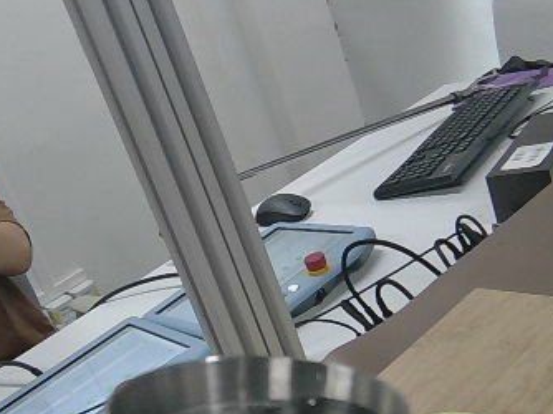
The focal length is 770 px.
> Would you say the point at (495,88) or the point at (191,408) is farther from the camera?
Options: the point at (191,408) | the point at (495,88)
the point at (495,88)
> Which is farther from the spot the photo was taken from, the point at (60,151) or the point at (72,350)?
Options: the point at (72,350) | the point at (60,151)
the point at (60,151)
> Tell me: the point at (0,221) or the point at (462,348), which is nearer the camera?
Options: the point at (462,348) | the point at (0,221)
the point at (462,348)
